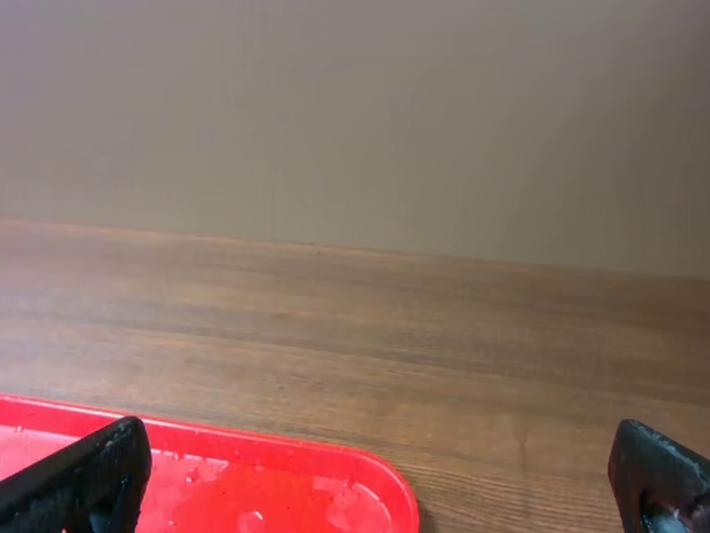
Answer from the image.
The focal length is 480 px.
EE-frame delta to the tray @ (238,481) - Left: 89 millimetres, down: 175 millimetres, forward: 142 millimetres
